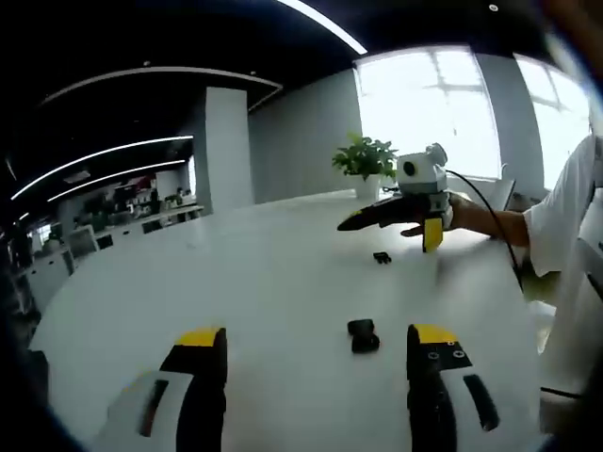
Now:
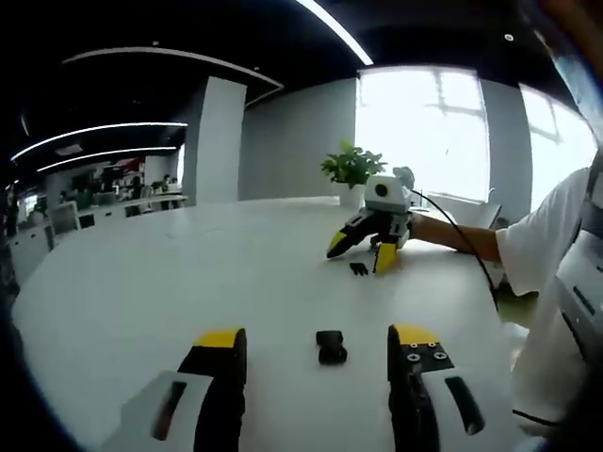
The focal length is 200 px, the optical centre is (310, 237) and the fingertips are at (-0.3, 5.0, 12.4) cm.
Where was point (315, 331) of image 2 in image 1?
[346, 322]
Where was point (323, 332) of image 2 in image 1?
[355, 322]
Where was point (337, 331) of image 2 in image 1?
[368, 320]
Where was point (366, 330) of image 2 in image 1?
[396, 318]
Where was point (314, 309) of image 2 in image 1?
[338, 302]
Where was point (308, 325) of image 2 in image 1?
[334, 317]
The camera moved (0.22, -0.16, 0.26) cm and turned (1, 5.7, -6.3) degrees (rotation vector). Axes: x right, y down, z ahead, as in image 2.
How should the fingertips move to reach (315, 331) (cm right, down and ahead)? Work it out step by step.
Same point in image 1: (346, 322)
Lens distortion: small
Without the rotation = (346, 322) rotated by (-1, -5.7, 6.3) degrees = (316, 328)
Parallax in y = 328 - 331 = -3 px, too small to triangulate
Depth by eye: about 14.3 cm
Right of the camera: about 0.4 cm
Down from the camera: about 7.3 cm
Offset = (right, down, depth) - fingertips = (0.4, 7.3, 14.3) - (-0.3, 5.0, 12.4) = (0.7, 2.3, 1.9) cm
Would the fingertips close on that exact spot? no
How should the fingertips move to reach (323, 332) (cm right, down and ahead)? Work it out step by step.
Same point in image 1: (355, 322)
Lens distortion: small
Without the rotation = (355, 322) rotated by (-1, -5.7, 6.3) degrees = (325, 328)
Parallax in y = 328 - 332 = -4 px, too small to triangulate
Depth by eye: about 13.3 cm
Right of the camera: about 1.0 cm
Down from the camera: about 6.9 cm
Offset = (right, down, depth) - fingertips = (1.0, 6.9, 13.3) - (-0.3, 5.0, 12.4) = (1.3, 1.9, 0.9) cm
Would the fingertips close on that exact spot? no
